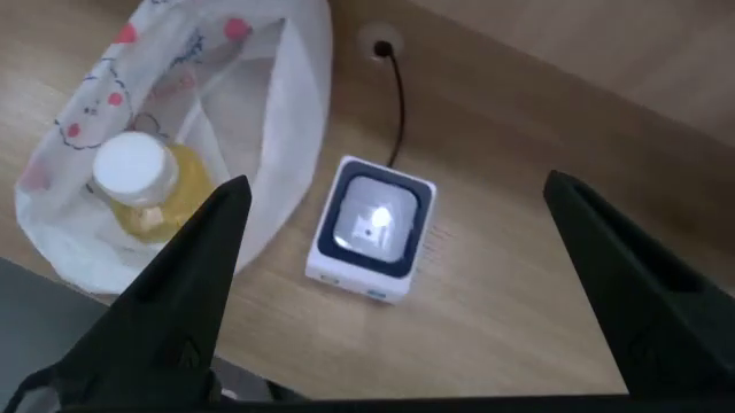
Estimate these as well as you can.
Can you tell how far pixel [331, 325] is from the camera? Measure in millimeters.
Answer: about 351 millimeters
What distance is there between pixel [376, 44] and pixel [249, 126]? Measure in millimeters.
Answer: about 192 millimeters
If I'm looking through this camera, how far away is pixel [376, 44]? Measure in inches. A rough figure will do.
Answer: about 18 inches
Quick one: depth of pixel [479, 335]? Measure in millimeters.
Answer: about 366 millimeters
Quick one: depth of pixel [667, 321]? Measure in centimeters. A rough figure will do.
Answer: about 7 centimeters
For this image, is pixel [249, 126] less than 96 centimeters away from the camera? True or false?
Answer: true
